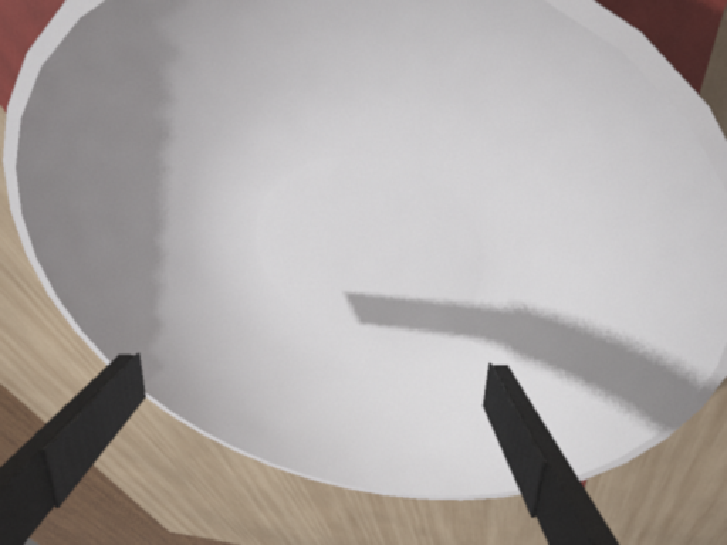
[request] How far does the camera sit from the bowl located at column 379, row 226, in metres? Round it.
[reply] 0.14
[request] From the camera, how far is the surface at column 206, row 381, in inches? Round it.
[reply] 7
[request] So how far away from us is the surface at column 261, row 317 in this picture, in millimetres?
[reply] 176
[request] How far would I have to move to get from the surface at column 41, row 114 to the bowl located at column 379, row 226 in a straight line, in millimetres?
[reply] 90
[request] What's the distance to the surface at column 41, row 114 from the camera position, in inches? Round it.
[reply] 4
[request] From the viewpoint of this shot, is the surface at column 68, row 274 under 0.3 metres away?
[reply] yes
